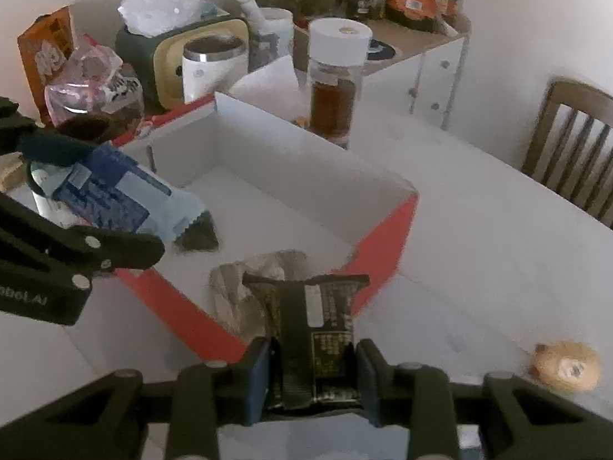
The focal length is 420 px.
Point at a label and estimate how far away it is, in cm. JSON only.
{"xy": [313, 293], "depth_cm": 15.1}
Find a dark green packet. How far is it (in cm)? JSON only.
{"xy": [313, 378], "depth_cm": 13.4}
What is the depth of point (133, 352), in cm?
34.7
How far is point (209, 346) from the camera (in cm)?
30.1
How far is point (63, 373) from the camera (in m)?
0.322
